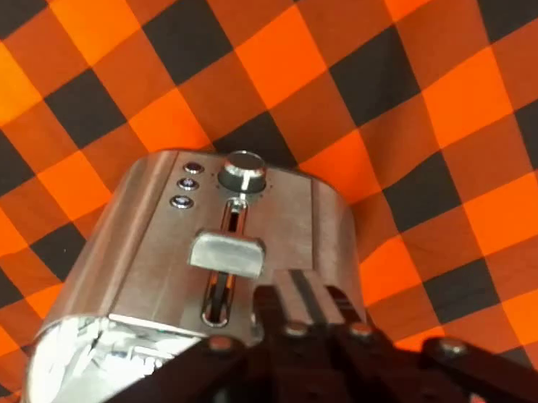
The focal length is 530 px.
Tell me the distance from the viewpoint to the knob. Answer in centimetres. Approx. 27.8 centimetres
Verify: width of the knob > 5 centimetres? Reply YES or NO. NO
